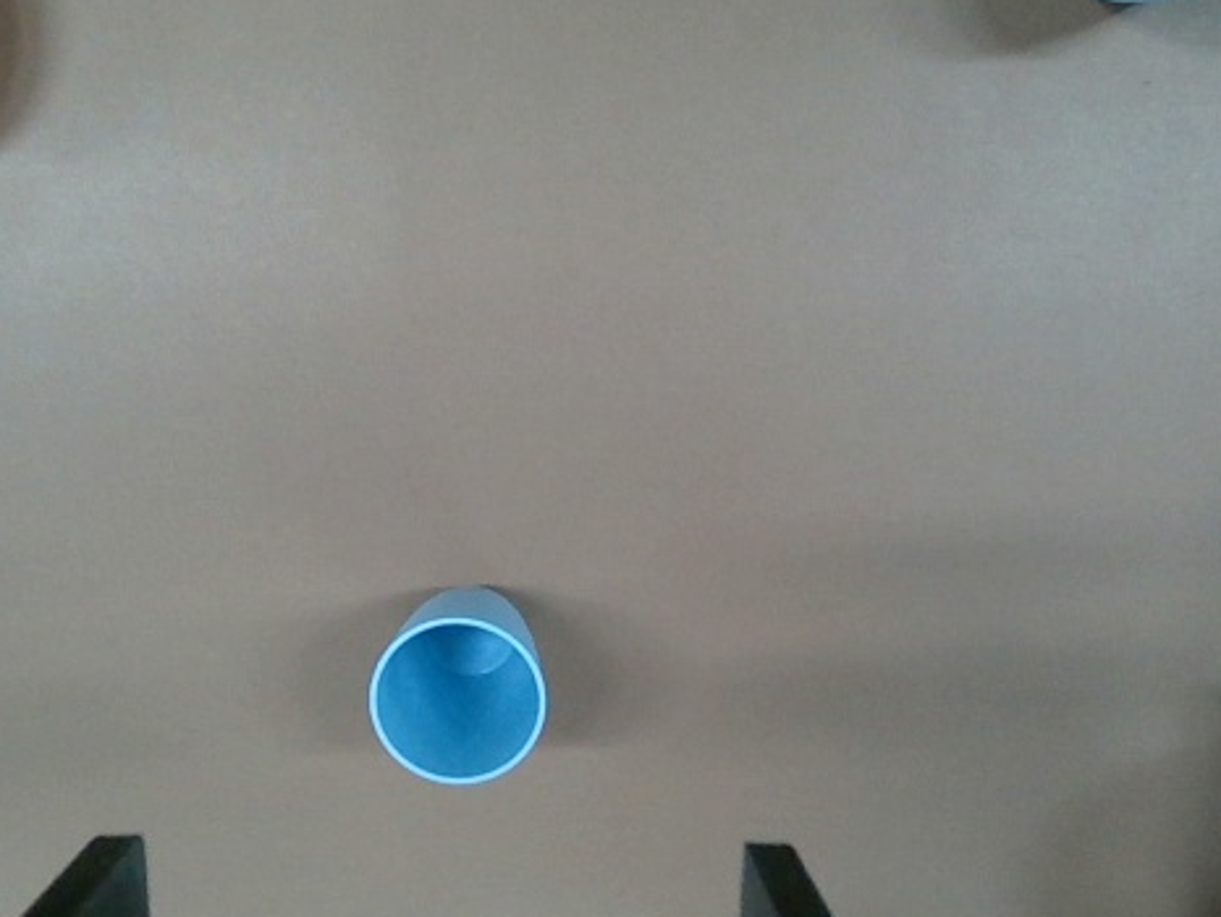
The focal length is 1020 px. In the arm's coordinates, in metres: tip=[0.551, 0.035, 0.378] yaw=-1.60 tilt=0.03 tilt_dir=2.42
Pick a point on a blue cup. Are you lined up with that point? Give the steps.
Blue cup: at (457, 692)
Going straight down, the gripper lands at: (507, 511)
Gap right in the image ≈ -0.027 m
Gap up in the image ≈ -0.094 m
Image right, in the arm's axes = (cos(yaw), sin(yaw)) = (cos(-1.60), sin(-1.60)) = (-0.029, -1.000)
Image up, in the arm's axes = (-sin(yaw), cos(yaw)) = (1.000, -0.029)
Move = gap right × image right + gap up × image up = -0.027 × (-0.029, -1.000) + (-0.094) × (1.000, -0.029) = (-0.093, 0.030) m
Target = tip + move = (0.551, 0.035) + (-0.093, 0.030) = (0.458, 0.065) m
Distance to move = √((-0.093)² + 0.030²) = 0.098 m
Lined up (within 0.02 m)? 0.098 ≥ 0.02, so no
